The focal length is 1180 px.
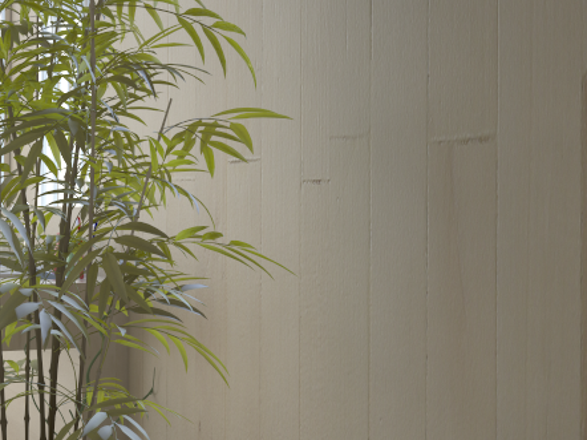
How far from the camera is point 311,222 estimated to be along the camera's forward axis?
229 centimetres

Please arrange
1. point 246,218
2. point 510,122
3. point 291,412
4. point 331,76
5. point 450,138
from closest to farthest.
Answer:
point 510,122 → point 450,138 → point 331,76 → point 291,412 → point 246,218

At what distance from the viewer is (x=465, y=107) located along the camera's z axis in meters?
1.84

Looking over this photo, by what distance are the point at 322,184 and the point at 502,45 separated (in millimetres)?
587

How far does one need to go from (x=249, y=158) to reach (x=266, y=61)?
8.6 inches

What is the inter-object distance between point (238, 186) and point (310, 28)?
0.45 metres

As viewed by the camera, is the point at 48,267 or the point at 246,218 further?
the point at 246,218

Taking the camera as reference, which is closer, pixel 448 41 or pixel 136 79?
pixel 448 41

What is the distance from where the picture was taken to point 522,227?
67.8 inches

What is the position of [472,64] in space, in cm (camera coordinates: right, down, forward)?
(27, -24, 183)

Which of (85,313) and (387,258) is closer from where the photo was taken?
(85,313)

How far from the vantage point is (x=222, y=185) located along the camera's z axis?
268cm

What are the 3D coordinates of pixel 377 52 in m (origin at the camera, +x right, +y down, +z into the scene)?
(0.15, -0.29, 2.08)

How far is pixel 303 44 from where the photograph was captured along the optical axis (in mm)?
2324

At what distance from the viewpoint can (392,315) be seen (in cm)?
204

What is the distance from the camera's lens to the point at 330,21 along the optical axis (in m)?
2.23

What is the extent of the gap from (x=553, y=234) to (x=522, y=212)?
0.07 metres

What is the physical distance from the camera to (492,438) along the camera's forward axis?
1789 mm

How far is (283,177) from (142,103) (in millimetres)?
871

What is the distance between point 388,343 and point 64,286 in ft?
1.96

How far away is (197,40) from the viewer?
1.88 meters

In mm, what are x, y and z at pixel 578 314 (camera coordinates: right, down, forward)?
(384, 127, 1618)

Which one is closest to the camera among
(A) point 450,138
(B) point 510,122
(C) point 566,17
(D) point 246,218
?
(C) point 566,17
